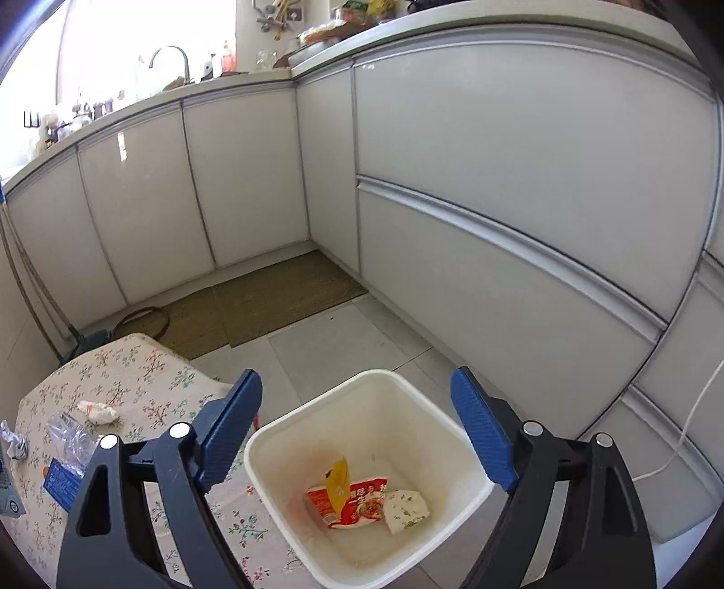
Q: Find the depth of the spot at (254, 307).
A: Roughly 35.7 inches.
Q: Find the depth of the spot at (240, 162).
A: Roughly 32.0 inches.
Q: Find the depth of the spot at (583, 193).
A: Roughly 9.6 inches.
Q: Find the depth of the spot at (285, 213).
A: Roughly 39.8 inches.
Q: Find the depth of the spot at (169, 318).
A: Roughly 34.2 inches.
Q: Find the depth of the spot at (188, 430).
A: Roughly 2.6 inches.
